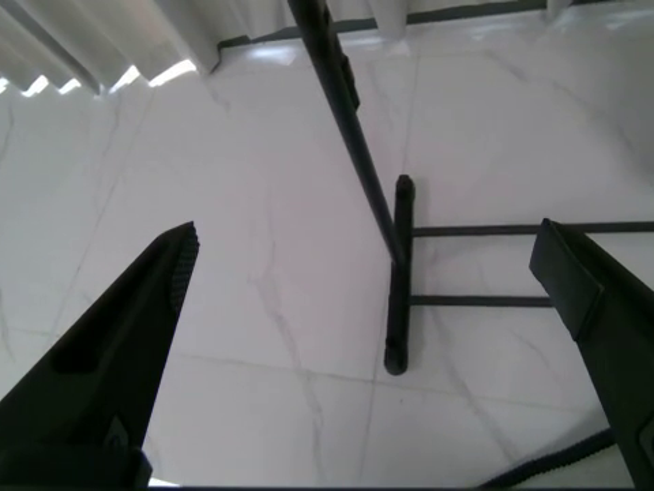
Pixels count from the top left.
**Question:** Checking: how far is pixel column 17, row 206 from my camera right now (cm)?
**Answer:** 128.7 centimetres or so.

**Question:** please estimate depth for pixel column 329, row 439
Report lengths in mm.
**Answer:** Approximately 777 millimetres.

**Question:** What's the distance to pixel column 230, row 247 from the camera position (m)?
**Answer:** Looks like 1.019 metres.

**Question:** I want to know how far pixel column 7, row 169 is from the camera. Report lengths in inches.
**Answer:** About 53.8 inches.

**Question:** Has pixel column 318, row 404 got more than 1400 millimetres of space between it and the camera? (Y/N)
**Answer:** N

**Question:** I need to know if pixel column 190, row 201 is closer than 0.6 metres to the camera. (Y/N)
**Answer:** N

